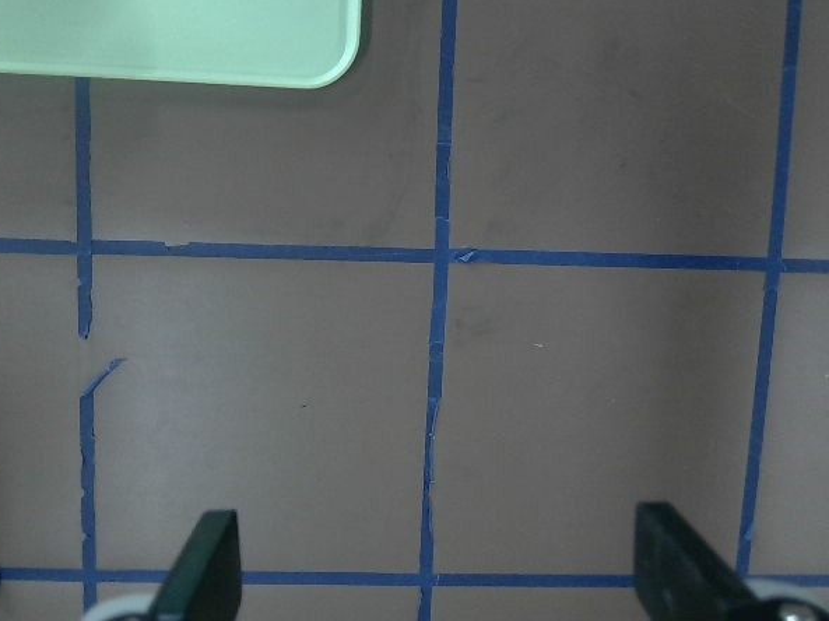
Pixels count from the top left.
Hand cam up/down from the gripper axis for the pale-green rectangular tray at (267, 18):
up
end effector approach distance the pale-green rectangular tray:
29 cm
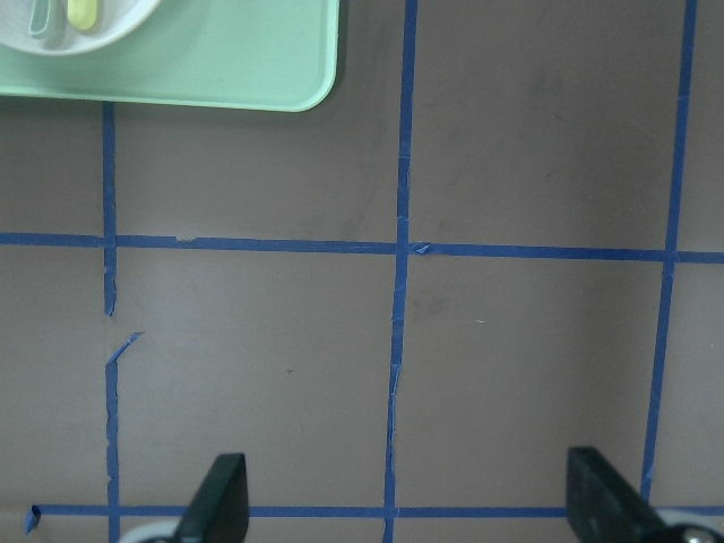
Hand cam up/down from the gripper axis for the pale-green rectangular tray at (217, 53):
up
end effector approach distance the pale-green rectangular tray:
28 cm
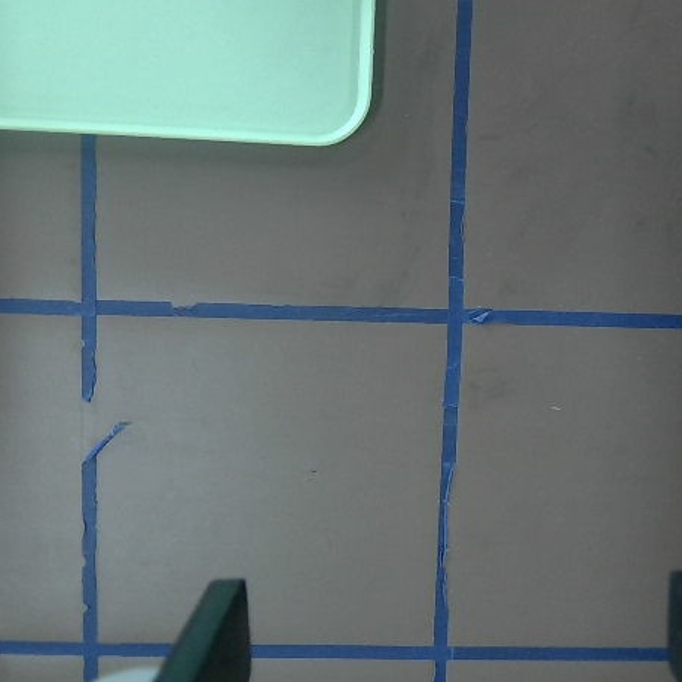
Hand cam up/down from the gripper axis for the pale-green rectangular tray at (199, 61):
up
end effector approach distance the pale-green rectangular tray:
30 cm
